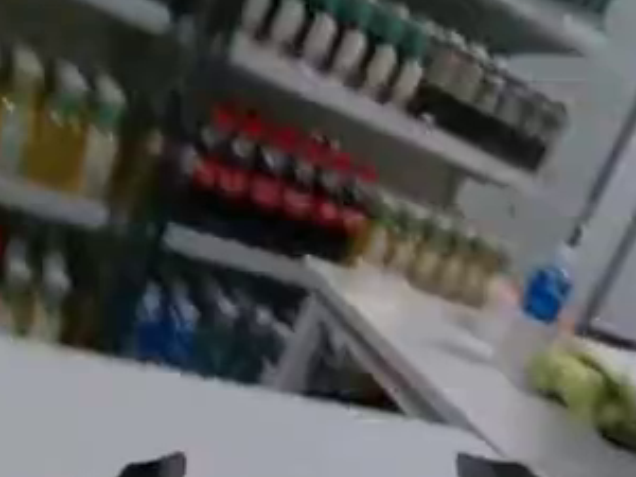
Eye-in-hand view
For the log: distance between the spot at (302,47) and the spot at (567,278)? Give it in meters.

~0.67 meters.

Okay, the spot at (514,183) versus the spot at (238,126): which one's closer to the camera?

The spot at (238,126).

The spot at (514,183) from the spot at (321,246), distance? Give it in meters.

~0.53 meters.

The spot at (302,47) or the spot at (484,266): which one is farther away from the camera?

The spot at (484,266).

